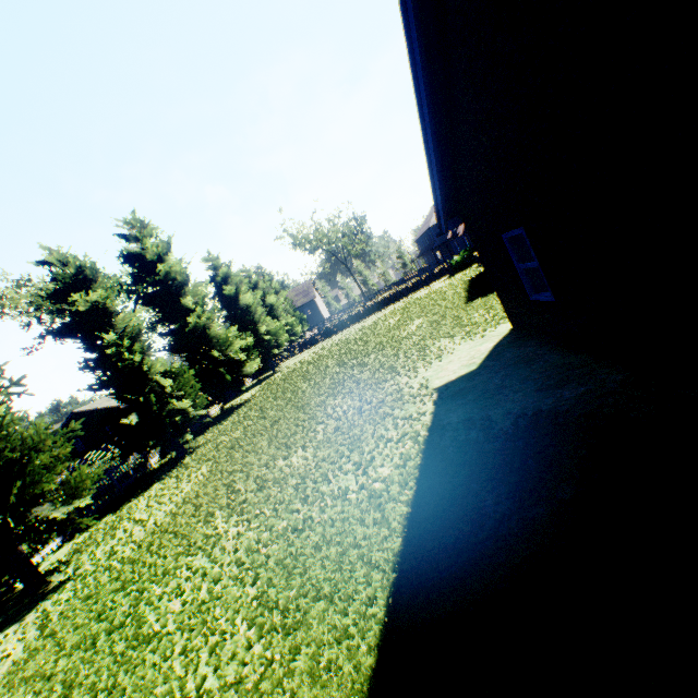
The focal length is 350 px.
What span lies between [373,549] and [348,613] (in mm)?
780

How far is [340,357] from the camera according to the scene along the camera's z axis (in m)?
20.1

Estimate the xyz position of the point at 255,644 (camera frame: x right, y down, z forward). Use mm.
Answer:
(-1032, 3266, 3863)

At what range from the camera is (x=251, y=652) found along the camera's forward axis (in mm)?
3699

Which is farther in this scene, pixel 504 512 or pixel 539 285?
pixel 539 285

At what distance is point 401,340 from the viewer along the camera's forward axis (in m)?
15.6

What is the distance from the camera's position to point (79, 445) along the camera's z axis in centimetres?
4703

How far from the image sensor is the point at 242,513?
7.09 m

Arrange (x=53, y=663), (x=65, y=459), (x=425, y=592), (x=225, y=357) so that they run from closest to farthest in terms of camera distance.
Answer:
(x=425, y=592) < (x=53, y=663) < (x=65, y=459) < (x=225, y=357)

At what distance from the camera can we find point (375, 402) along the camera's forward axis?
30.7 feet

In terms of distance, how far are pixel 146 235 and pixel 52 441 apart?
55.7 ft

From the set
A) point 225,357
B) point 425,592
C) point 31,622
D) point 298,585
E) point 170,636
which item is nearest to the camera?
point 425,592

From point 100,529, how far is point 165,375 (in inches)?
254

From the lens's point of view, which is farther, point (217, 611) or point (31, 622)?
point (31, 622)

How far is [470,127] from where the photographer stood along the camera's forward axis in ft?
21.8

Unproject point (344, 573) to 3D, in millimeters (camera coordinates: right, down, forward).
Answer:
(-58, 2639, 4109)

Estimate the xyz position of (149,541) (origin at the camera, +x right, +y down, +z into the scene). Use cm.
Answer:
(-467, 452, 820)

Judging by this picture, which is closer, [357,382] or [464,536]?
[464,536]

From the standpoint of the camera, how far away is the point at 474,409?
6.34 meters

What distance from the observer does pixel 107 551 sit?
908 cm

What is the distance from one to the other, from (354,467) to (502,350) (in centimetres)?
460

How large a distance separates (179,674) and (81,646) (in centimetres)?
305

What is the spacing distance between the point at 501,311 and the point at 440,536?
30.4 ft
